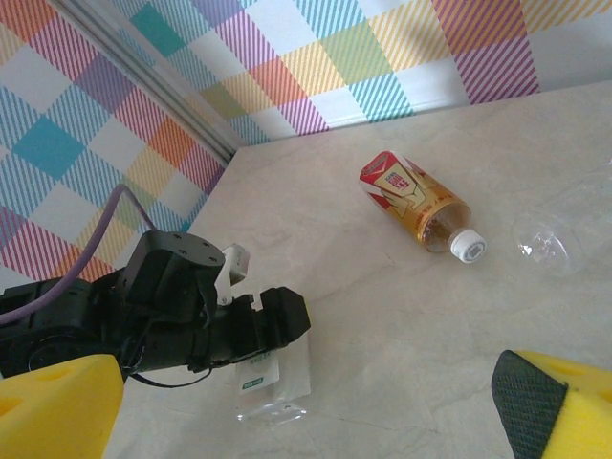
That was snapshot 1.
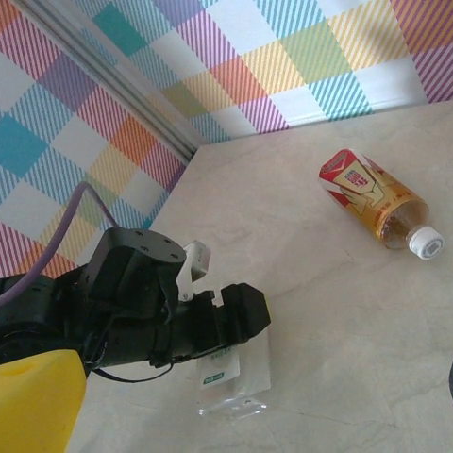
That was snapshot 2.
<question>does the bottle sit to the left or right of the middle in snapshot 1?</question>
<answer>right</answer>
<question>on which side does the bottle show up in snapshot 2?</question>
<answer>right</answer>
